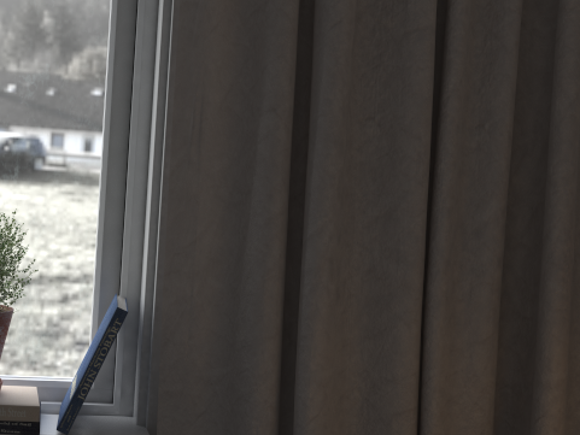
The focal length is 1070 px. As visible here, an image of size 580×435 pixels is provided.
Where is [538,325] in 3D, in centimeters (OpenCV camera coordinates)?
(40, 17, 176)

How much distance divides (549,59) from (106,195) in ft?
2.59

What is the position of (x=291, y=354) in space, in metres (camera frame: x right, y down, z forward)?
(0.00, 0.23, 1.76)

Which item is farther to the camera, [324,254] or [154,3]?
[154,3]

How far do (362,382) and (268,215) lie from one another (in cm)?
32

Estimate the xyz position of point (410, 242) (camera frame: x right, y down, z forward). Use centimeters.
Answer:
(19, 4, 172)

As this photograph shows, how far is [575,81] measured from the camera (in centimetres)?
175

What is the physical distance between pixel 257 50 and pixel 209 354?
49 centimetres

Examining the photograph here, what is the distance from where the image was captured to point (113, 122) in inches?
72.6

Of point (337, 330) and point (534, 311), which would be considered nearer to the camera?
point (337, 330)

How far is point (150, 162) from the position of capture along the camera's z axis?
5.94 ft

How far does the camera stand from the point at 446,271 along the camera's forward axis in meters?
1.74

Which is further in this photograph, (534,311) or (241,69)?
(534,311)

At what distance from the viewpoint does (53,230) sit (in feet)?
6.07

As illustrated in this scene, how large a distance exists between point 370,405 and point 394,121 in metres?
0.46

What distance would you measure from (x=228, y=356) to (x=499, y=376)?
47cm

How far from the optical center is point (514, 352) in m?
1.84

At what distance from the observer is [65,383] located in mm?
1847

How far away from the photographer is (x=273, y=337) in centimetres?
168

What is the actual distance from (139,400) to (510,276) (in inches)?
26.1

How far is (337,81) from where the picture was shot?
166 cm
